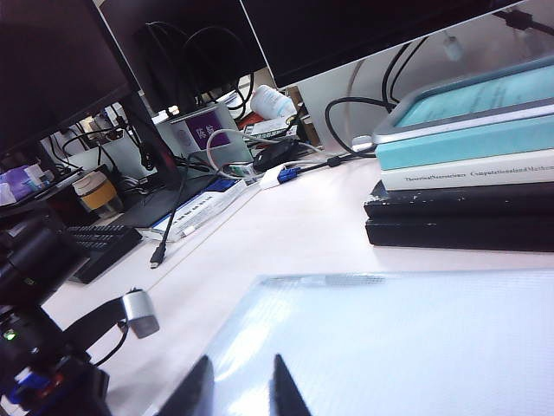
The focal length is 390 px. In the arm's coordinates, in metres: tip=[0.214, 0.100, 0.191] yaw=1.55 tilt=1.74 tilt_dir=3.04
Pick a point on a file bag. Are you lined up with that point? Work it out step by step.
File bag: at (398, 347)
Spot straight below the gripper: below the picture
Error right in the picture ≈ 0.031 m
Error up in the picture ≈ 0.169 m
Picture right, in the arm's axes = (cos(yaw), sin(yaw)) = (cos(1.55), sin(1.55)) = (0.021, 1.000)
Picture up, in the arm's axes = (-sin(yaw), cos(yaw)) = (-1.000, 0.021)
Move = error right × picture right + error up × picture up = 0.031 × (0.021, 1.000) + 0.169 × (-1.000, 0.021) = (-0.168, 0.035) m
Target = tip + move = (0.214, 0.100) + (-0.168, 0.035) = (0.046, 0.135) m
Distance to move = √((-0.168)² + 0.035²) = 0.172 m
Lined up (within 0.02 m)? 0.172 ≥ 0.02, so no
